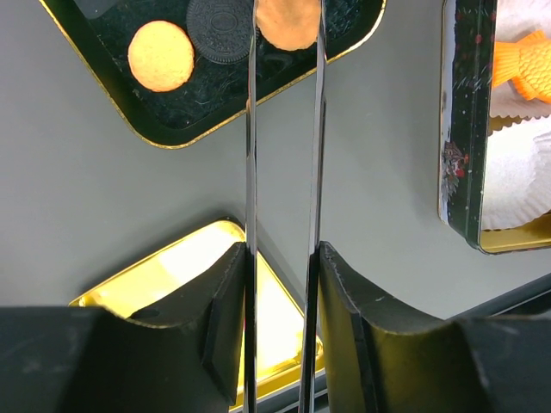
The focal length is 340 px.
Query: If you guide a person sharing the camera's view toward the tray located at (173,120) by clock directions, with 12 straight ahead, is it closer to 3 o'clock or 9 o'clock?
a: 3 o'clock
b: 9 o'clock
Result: b
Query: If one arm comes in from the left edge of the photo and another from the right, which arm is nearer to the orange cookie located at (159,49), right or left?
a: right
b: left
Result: b
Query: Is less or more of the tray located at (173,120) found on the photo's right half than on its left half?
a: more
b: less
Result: b
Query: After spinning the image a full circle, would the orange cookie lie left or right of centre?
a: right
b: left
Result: b
